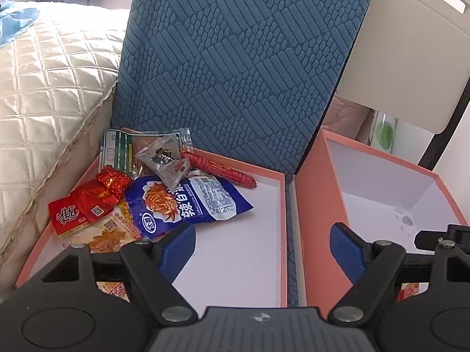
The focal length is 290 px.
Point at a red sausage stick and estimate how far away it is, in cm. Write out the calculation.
Pixel: (221, 169)
Edges: (181, 154), (256, 186)
Span in pixels = sqrt((256 - 181)^2 + (186 - 154)^2) = 82 px
True span: about 14.0 cm
Depth = focal length * true span / span in pixels = 290 * 14.0 / 82 = 49.5 cm
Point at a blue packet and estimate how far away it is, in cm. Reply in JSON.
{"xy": [186, 207], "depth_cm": 41.9}
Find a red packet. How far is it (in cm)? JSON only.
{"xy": [84, 208], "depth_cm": 33.9}
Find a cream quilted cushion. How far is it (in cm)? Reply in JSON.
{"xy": [23, 103], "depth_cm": 26.6}
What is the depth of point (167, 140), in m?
0.470
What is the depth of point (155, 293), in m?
0.066
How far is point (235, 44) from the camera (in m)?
0.425
